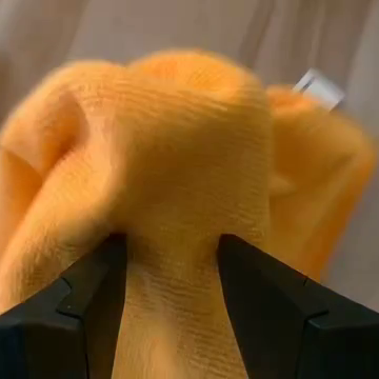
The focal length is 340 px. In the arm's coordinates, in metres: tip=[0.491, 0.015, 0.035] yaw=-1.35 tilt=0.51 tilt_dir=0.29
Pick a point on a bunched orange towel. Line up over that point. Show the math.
Bunched orange towel: pixel (164, 180)
Spot straight below the gripper: (177, 252)
Offset right in the image: about -0.004 m
Offset up in the image: about 0.020 m
Image right, in the arm's axes = (cos(yaw), sin(yaw)) = (cos(-1.35), sin(-1.35)) = (0.219, -0.976)
Image up, in the arm's axes = (-sin(yaw), cos(yaw)) = (0.976, 0.219)
Move = offset right * image right + offset up * image up = -0.004 * (0.219, -0.976) + 0.020 * (0.976, 0.219) = (0.019, 0.008) m
Target = tip + move = (0.491, 0.015) + (0.019, 0.008) = (0.510, 0.023) m
Distance to move = sqrt(0.019^2 + 0.008^2) = 0.021 m
Lined up to begin with (within 0.02 m)? 0.021 >= 0.02, so no
